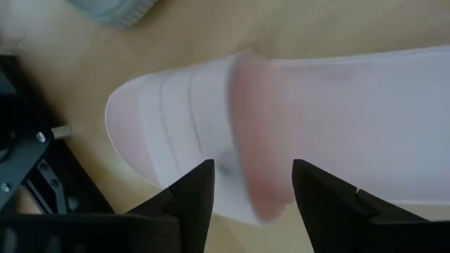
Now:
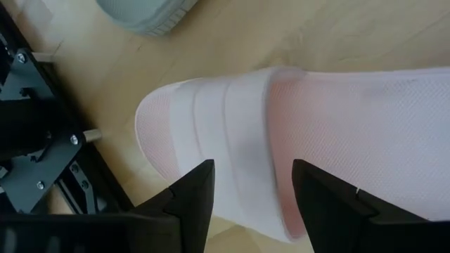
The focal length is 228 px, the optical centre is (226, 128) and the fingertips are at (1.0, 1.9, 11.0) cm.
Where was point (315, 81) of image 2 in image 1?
[279, 67]
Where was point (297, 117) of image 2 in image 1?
[264, 105]
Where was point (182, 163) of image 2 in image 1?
[154, 158]
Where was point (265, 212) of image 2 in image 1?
[235, 200]
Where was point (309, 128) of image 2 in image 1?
[276, 116]
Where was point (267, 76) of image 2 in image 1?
[230, 63]
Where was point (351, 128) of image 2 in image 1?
[315, 114]
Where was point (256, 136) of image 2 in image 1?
[222, 123]
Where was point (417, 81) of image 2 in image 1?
[377, 64]
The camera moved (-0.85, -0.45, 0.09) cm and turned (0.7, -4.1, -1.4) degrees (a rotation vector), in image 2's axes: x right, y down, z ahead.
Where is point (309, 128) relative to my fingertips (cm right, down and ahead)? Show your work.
Match in image 1: (276, 116)
Lens distortion: small
With the camera's turn undone = (276, 116) rotated by (-0.7, 4.1, 1.4) degrees = (294, 120)
Disparity in x = 294 - 309 = -15 px
Pixels from centre = 294 - 226 = 68 px
Depth = (focal length * move right - pixels from centre * move ahead) / disparity = (228 * (-0.85) - 68 * 0.09) / (-15) = (-193.8 - 6.12) / (-15) = -199.92 / (-15) = 13.3 cm
Right of the camera = (x - centre x) * depth / focal length = (309 - 226) * 13.3 / 228 = 4.8 cm
Down from the camera = (y - centre y) * depth / focal length = (128 - 128) * 13.3 / 228 = 0.0 cm
From the fingertips = (right, down, depth) - fingertips = (4.8, 0.0, 13.3) - (1.0, 1.9, 11.0) = (3.8, -1.9, 2.3) cm
Would closing now pinch that exact spot? no
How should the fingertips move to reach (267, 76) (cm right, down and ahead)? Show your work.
Match in image 1: (230, 63)
Lens distortion: small
With the camera's turn undone = (230, 63) rotated by (-0.7, 4.1, 1.4) degrees = (248, 66)
Disparity in x = 248 - 267 = -19 px
Pixels from centre = 248 - 226 = 22 px
Depth = (focal length * move right - pixels from centre * move ahead) / disparity = (228 * (-0.85) - 22 * 0.09) / (-19) = (-193.8 - 1.98) / (-19) = -195.78 / (-19) = 10.3 cm
Right of the camera = (x - centre x) * depth / focal length = (267 - 226) * 10.3 / 228 = 1.9 cm
Down from the camera = (y - centre y) * depth / focal length = (76 - 128) * 10.3 / 228 = -2.3 cm
From the fingertips = (right, down, depth) - fingertips = (1.9, -2.3, 10.3) - (1.0, 1.9, 11.0) = (0.9, -4.2, -0.7) cm
Would closing now pinch that exact spot? no
